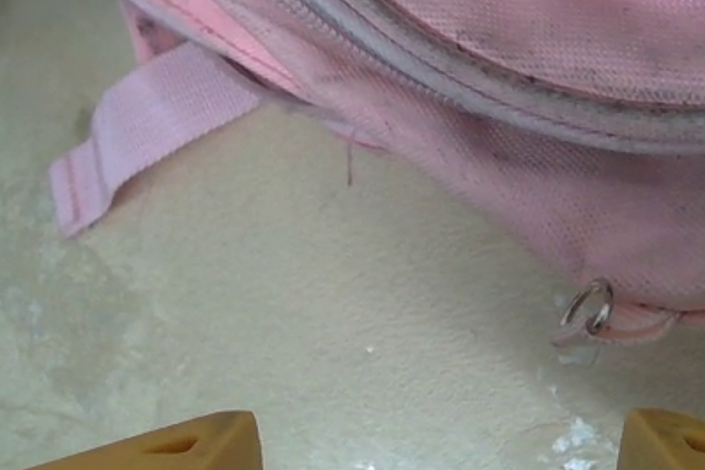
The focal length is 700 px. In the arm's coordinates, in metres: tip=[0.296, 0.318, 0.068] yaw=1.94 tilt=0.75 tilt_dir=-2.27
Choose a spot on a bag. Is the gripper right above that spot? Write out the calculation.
Bag: at (681, 101)
Spot straight below the gripper: (552, 401)
Gap right in the picture ≈ 0.032 m
Gap up in the picture ≈ 0.048 m
Picture right, in the arm's axes = (cos(yaw), sin(yaw)) = (cos(1.94), sin(1.94)) = (-0.361, 0.933)
Picture up, in the arm's axes = (-sin(yaw), cos(yaw)) = (-0.933, -0.361)
Move = gap right × picture right + gap up × picture up = 0.032 × (-0.361, 0.933) + 0.048 × (-0.933, -0.361) = (-0.056, 0.013) m
Target = tip + move = (0.296, 0.318) + (-0.056, 0.013) = (0.240, 0.331) m
Distance to move = √((-0.056)² + 0.013²) = 0.057 m
Lined up (within 0.02 m)? 0.057 ≥ 0.02, so no
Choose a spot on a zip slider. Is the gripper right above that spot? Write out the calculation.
Zip slider: at (578, 320)
Spot straight below the gripper: (552, 401)
Gap right in the picture ≈ 0.006 m
Gap up in the picture ≈ 0.016 m
Picture right, in the arm's axes = (cos(yaw), sin(yaw)) = (cos(1.94), sin(1.94)) = (-0.361, 0.933)
Picture up, in the arm's axes = (-sin(yaw), cos(yaw)) = (-0.933, -0.361)
Move = gap right × picture right + gap up × picture up = 0.006 × (-0.361, 0.933) + 0.016 × (-0.933, -0.361) = (-0.017, 0.000) m
Target = tip + move = (0.296, 0.318) + (-0.017, 0.000) = (0.279, 0.318) m
Distance to move = √((-0.017)² + 0.000²) = 0.017 m
Lined up (within 0.02 m)? 0.017 < 0.02, so yes
